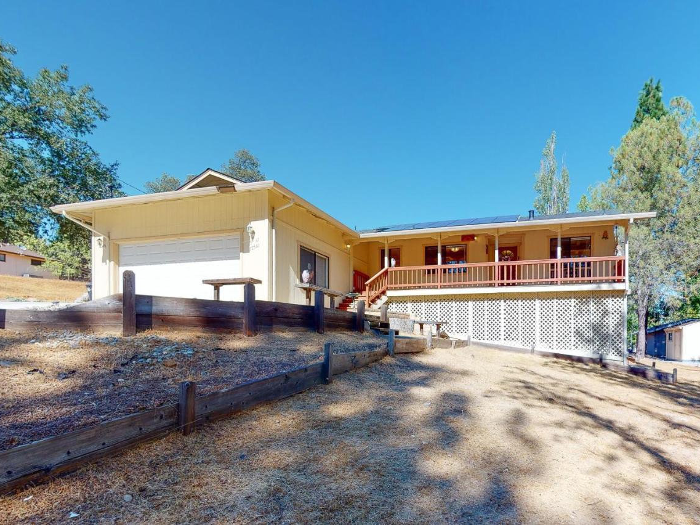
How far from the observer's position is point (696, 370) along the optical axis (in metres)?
15.3

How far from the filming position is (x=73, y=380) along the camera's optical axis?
360cm

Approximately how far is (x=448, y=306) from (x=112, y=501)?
479 inches

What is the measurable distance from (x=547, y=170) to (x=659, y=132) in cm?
697

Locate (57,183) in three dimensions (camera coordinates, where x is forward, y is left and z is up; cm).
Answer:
(1406, 1074, 290)

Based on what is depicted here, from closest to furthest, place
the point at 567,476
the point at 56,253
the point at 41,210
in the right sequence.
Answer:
the point at 567,476 < the point at 41,210 < the point at 56,253

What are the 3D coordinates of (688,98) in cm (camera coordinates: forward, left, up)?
(1983, -1860, 902)

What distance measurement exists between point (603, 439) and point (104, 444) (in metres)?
4.53

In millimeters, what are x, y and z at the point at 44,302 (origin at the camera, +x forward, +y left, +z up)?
(12461, 9949, -1304)

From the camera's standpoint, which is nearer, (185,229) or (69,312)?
(69,312)

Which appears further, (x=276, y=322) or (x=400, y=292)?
(x=400, y=292)

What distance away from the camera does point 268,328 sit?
6.37 meters

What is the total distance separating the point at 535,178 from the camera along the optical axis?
26.7 meters

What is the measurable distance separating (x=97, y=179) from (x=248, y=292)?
43.6 feet

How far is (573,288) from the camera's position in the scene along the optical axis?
1163cm

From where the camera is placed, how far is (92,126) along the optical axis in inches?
615

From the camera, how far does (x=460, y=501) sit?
253cm

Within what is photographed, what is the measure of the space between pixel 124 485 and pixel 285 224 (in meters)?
7.99

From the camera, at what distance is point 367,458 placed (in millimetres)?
2999

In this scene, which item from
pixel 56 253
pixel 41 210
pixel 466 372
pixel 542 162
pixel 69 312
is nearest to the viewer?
pixel 69 312

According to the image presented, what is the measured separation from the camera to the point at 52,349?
4445 mm

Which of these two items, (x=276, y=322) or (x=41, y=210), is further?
(x=41, y=210)

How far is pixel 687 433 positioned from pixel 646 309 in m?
21.1
